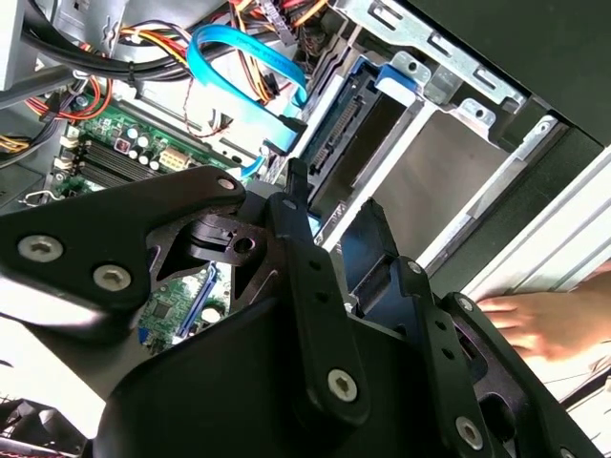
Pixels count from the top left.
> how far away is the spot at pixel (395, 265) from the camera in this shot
roughly 121 mm
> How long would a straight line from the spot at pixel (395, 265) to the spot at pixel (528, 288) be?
roughly 365 mm
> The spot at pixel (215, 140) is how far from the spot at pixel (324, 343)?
roughly 264 mm
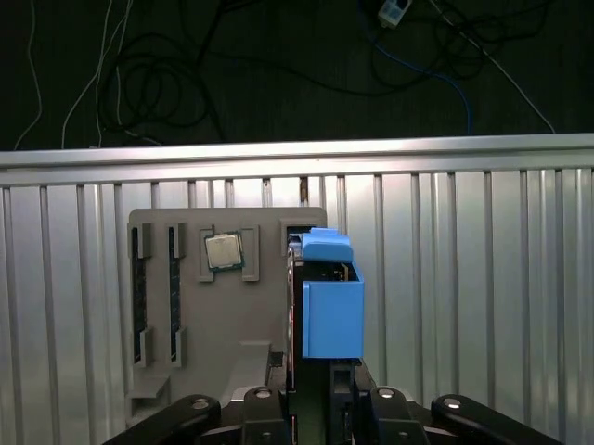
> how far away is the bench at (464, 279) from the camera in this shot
roughly 399 mm
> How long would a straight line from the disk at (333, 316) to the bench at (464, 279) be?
roughly 335 mm
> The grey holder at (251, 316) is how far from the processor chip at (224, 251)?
roughly 76 mm
